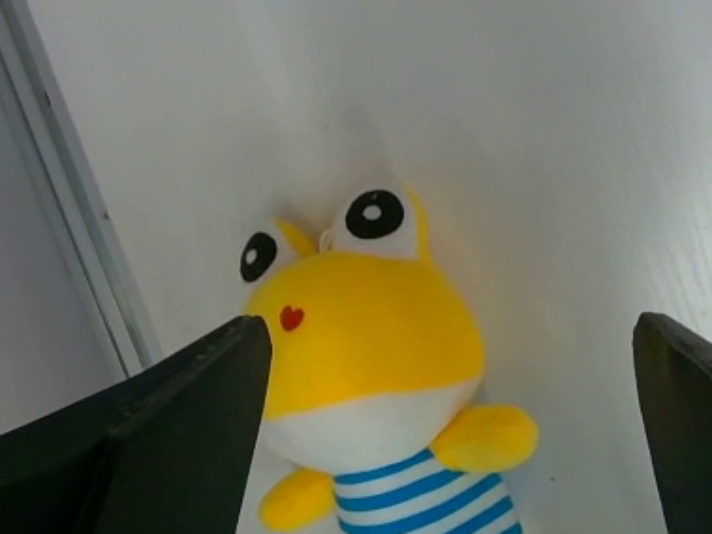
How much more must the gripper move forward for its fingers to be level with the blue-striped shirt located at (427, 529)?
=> about 0.019 m
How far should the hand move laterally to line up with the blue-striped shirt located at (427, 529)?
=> left: 0.008 m
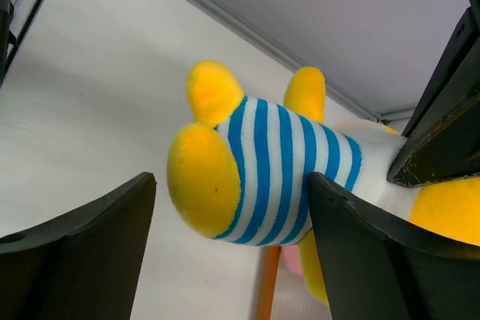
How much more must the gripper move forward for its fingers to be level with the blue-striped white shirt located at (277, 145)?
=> about 0.007 m
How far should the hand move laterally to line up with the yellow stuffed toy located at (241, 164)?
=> right: 0.005 m
